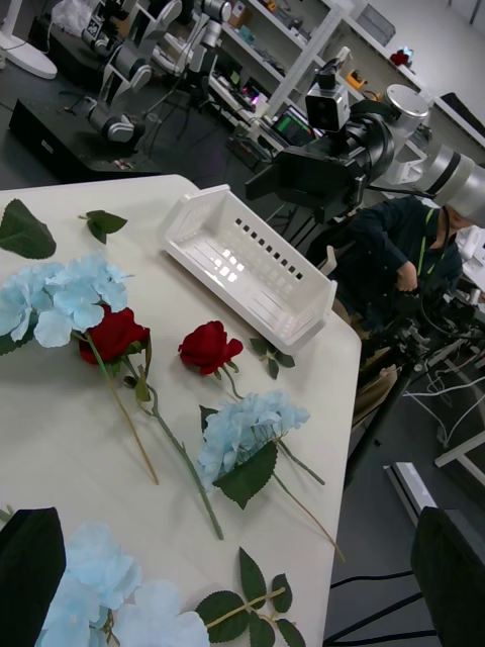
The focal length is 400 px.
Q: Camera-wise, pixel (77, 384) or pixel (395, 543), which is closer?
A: pixel (77, 384)
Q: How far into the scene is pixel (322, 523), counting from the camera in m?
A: 0.567
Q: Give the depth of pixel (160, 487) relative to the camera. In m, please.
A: 0.446
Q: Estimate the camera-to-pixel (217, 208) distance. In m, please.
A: 0.946
